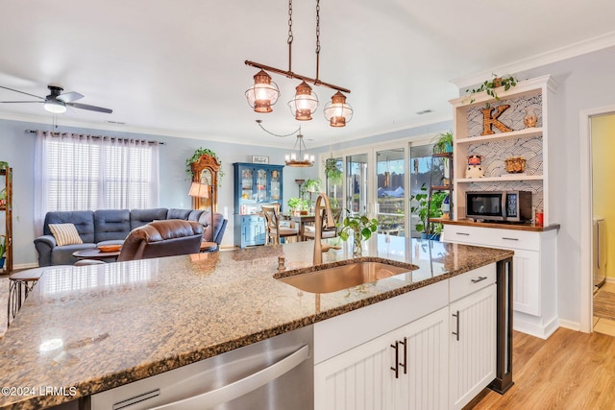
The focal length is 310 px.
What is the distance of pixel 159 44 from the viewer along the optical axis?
285 centimetres

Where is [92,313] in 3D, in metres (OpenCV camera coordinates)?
(-0.67, 0.34, 0.98)

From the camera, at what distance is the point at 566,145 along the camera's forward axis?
3025mm

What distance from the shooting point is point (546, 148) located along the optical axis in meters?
2.90

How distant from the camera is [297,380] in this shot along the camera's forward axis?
967 mm

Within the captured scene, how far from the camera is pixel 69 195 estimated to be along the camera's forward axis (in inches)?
219

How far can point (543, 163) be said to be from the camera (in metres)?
2.93

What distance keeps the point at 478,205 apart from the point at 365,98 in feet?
6.89

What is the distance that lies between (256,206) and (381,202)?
2954 mm

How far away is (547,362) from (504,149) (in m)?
2.08

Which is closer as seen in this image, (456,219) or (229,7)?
(229,7)

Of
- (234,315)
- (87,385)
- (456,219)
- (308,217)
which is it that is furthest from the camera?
(308,217)

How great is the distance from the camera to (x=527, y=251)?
2.88m

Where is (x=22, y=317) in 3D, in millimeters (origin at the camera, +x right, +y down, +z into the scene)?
(-859, 339, 946)

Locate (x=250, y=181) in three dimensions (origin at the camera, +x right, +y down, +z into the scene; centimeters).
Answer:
(-136, -55, 747)

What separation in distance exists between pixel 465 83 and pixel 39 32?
4.18 metres

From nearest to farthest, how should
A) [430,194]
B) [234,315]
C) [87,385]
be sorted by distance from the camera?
[87,385]
[234,315]
[430,194]

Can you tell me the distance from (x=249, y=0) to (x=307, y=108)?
3.03ft

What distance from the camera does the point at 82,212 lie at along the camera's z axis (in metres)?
5.38

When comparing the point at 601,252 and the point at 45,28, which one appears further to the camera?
the point at 601,252

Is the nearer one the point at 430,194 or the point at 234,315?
the point at 234,315

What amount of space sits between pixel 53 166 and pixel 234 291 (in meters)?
6.00

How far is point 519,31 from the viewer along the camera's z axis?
2625 mm
